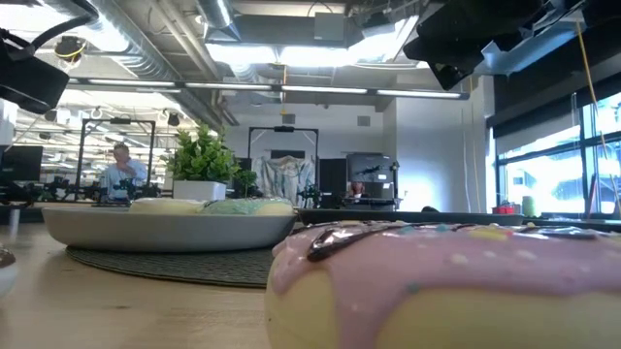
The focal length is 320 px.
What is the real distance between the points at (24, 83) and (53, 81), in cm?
1.8
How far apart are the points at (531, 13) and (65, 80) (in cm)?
35.5
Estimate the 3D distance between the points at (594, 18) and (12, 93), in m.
0.51
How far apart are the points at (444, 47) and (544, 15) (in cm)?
7.3
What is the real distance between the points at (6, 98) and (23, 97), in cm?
2.6
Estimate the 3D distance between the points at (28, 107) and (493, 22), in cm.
37.6
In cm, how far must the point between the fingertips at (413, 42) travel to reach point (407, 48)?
1.1
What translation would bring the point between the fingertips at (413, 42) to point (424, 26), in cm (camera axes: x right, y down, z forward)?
0.3, -0.6, -1.4
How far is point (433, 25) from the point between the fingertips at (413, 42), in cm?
1.8
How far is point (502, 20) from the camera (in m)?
0.23
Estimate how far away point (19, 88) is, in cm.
23.1
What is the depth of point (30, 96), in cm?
24.2
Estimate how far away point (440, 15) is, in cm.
23.3
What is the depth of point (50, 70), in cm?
24.5
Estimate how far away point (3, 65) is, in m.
0.22
